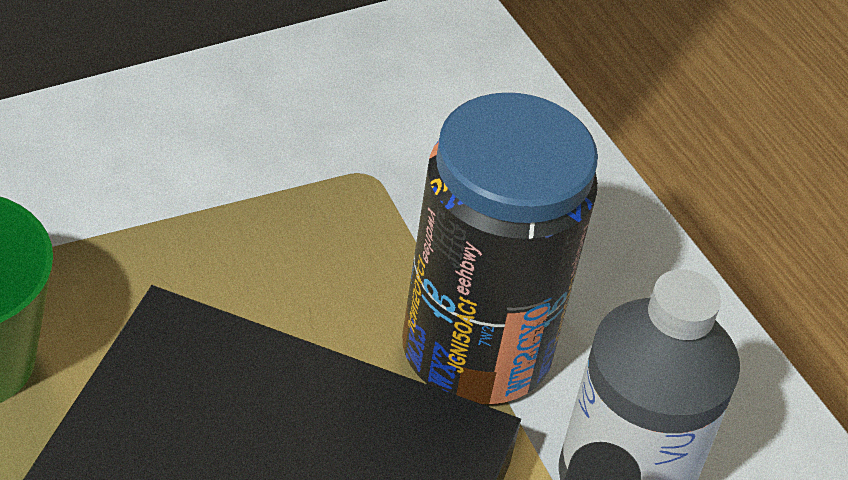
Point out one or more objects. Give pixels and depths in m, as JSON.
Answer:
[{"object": "jar", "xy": [498, 245], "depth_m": 0.750}]

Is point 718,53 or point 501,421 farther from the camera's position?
point 718,53

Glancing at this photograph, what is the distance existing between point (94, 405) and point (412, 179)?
25.8cm

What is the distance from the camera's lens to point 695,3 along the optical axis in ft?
7.260

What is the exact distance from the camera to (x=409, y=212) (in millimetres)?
933

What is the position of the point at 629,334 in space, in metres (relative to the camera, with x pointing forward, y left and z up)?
(0.739, -0.093, -0.043)

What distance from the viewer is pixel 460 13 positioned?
105.5 centimetres

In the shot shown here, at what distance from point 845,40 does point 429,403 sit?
1.548 meters

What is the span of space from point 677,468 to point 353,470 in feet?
0.496

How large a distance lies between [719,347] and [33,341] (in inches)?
12.95

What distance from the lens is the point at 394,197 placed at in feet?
3.082

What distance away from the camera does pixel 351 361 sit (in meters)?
0.806

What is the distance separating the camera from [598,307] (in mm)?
900

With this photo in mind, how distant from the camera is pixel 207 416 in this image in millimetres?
775

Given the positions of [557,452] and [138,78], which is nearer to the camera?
[557,452]

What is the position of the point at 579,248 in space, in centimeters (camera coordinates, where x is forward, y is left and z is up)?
(78.2, -7.4, -0.4)

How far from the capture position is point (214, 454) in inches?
29.96

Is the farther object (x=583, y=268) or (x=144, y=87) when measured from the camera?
(x=144, y=87)
